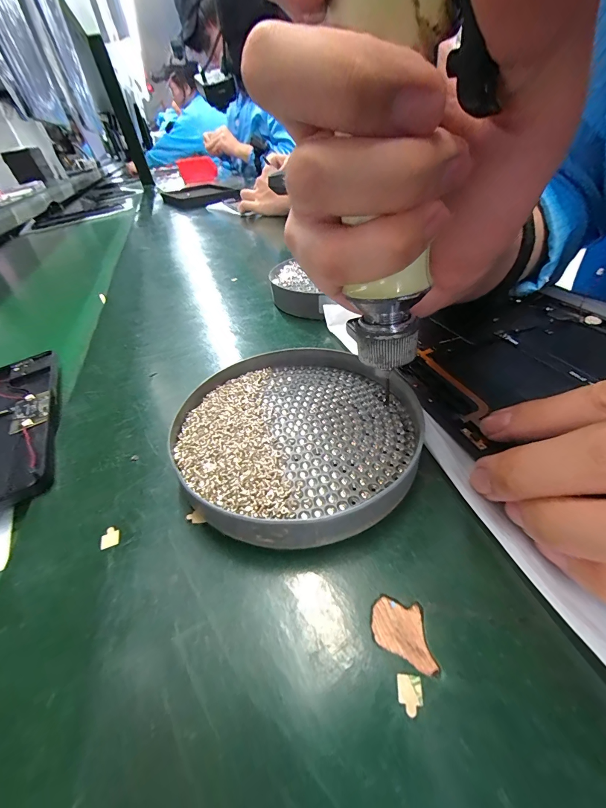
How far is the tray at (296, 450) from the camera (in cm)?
16.1
